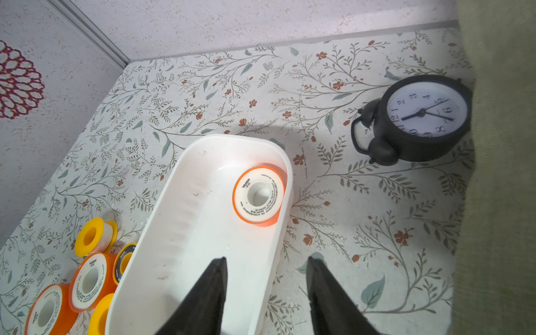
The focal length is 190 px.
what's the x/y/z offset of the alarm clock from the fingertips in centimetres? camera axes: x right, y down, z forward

[17.5, -10.2, 11.7]

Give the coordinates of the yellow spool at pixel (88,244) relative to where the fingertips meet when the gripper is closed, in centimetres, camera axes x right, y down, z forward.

[-29.4, 7.5, 21.4]

